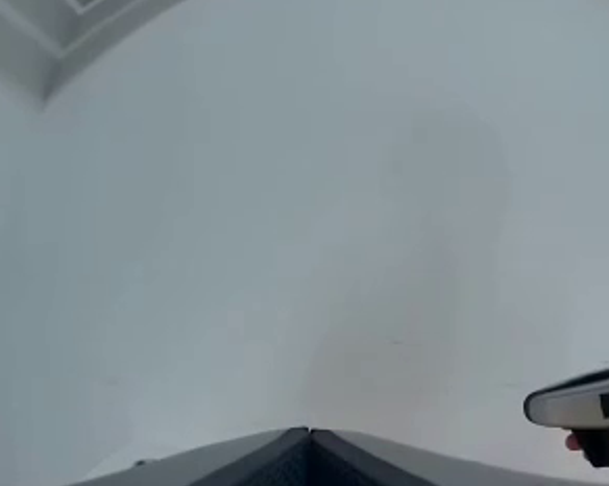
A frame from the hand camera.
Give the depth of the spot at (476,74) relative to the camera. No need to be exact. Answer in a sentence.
The spot at (476,74) lies at roughly 0.67 m from the camera.
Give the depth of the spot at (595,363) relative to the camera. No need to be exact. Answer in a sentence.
The spot at (595,363) lies at roughly 0.56 m from the camera.
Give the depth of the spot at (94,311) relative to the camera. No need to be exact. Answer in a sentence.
The spot at (94,311) lies at roughly 0.66 m from the camera.
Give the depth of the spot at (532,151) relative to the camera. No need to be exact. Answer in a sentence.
The spot at (532,151) lies at roughly 0.64 m from the camera.
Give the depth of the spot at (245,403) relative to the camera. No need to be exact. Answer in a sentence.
The spot at (245,403) lies at roughly 0.61 m from the camera.
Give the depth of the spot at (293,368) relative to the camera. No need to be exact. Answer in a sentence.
The spot at (293,368) lies at roughly 0.62 m from the camera.
